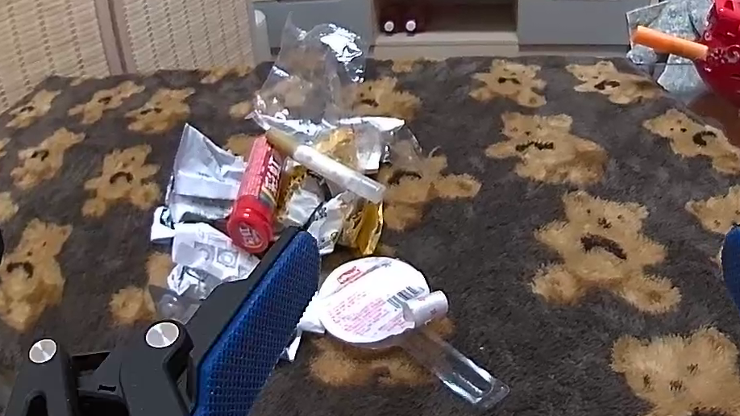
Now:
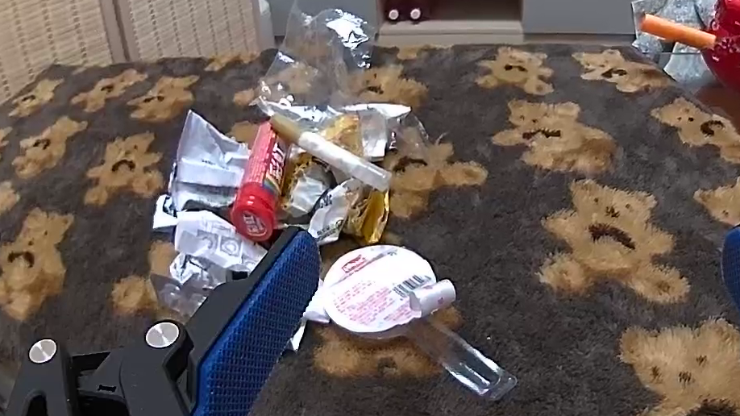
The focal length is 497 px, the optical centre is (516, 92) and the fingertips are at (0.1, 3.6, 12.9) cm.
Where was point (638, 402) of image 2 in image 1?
[629, 410]
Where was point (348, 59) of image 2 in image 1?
[342, 73]
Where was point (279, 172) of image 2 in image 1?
[274, 184]
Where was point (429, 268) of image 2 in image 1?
[422, 279]
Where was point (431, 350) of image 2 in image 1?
[426, 359]
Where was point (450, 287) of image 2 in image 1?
[442, 298]
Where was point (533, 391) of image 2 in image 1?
[525, 399]
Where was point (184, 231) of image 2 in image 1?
[181, 243]
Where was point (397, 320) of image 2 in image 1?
[391, 330]
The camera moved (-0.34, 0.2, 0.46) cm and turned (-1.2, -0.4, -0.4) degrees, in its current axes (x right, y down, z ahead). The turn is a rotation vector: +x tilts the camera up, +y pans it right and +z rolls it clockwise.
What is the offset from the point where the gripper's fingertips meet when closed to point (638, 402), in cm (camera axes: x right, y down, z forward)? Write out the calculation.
Match in image 1: (629, 410)
Lens distortion: too large to triangulate
Depth by eye ≈ 22.0 cm
Right of the camera ≈ 6.5 cm
Down from the camera ≈ 16.4 cm
Offset = (right, down, depth) − fingertips = (6.5, 16.4, 22.0) − (0.1, 3.6, 12.9) = (6.4, 12.8, 9.1) cm
Between the fingers? no
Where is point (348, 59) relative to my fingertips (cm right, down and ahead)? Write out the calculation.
Match in image 1: (342, 73)
Lens distortion: small
With the camera's turn undone = (342, 73) rotated by (1.2, 0.4, 0.4) degrees = (346, 61)
Disparity in x = 346 − 348 = -2 px, too small to triangulate
Depth by eye ≈ 34.2 cm
Right of the camera ≈ -12.1 cm
Down from the camera ≈ -2.4 cm
Offset = (right, down, depth) − fingertips = (-12.1, -2.4, 34.2) − (0.1, 3.6, 12.9) = (-12.2, -6.0, 21.3) cm
Between the fingers? no
